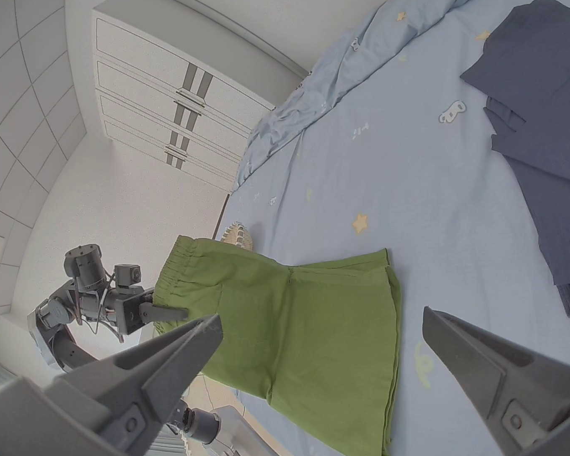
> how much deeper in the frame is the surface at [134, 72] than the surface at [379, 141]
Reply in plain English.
Just about 2.8 feet.
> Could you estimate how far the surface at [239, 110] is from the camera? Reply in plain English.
The camera is 4.8 feet from the surface at [239, 110].
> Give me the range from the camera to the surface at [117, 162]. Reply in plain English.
9.5 feet or so.
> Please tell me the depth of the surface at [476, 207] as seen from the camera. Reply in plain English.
Maybe 0.6 feet.
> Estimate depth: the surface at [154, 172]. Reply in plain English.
I'd estimate 9.9 feet.
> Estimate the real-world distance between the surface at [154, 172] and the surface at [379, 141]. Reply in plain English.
Around 11.4 feet.
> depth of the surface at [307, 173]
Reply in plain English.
Roughly 2.0 feet.
